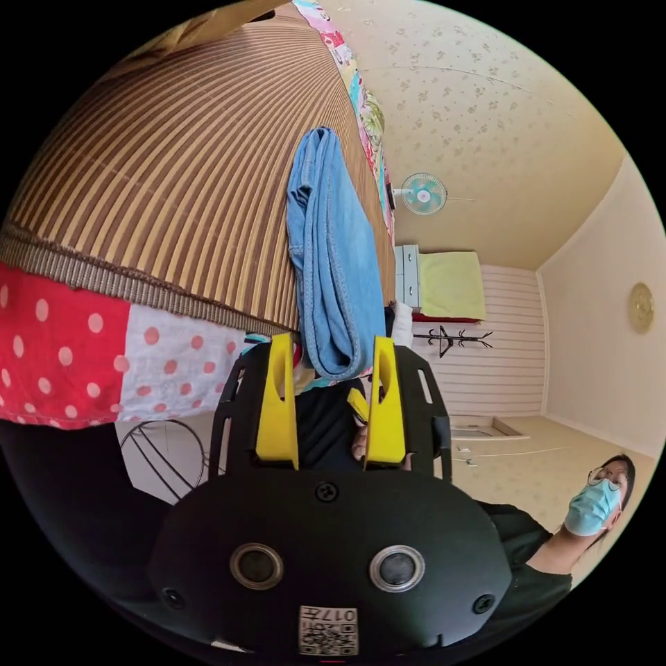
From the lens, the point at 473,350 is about 279.2 centimetres away.
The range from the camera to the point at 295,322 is 23.4 centimetres.
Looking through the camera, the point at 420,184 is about 135.4 centimetres away.
